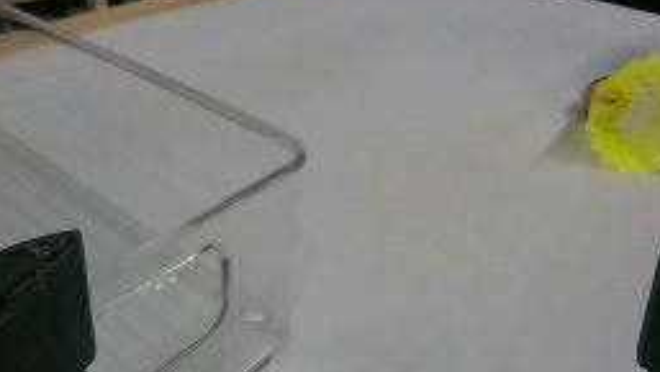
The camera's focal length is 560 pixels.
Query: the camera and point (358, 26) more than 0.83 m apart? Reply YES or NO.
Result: NO
